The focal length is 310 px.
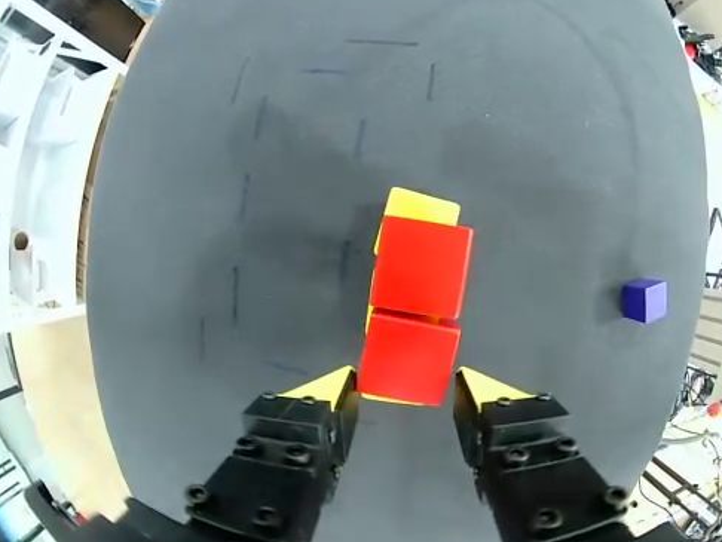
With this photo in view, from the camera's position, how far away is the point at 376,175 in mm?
214

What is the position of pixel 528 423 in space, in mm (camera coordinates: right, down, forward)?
(41, 40, 65)

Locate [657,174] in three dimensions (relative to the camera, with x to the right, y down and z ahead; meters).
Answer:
(0.276, -0.089, 0.184)

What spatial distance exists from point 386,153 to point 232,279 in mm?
150

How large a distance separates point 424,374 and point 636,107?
320 millimetres

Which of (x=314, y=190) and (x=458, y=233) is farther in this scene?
(x=314, y=190)

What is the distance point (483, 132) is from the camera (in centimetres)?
20.4

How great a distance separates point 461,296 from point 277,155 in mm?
184

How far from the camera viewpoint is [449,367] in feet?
0.303

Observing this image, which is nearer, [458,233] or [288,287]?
[458,233]

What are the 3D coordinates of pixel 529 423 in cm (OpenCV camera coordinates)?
(4.1, 4.0, 6.5)

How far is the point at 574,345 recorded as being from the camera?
0.205m

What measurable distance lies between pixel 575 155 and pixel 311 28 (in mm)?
252

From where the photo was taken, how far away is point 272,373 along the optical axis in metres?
0.231

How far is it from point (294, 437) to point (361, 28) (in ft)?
0.924

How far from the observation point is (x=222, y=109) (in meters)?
0.224

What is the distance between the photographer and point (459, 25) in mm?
198

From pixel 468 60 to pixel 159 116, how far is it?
11.32 inches

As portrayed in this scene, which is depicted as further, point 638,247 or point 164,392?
point 164,392

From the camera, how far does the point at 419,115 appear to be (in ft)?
0.682

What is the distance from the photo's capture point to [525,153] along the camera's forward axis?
0.201 meters
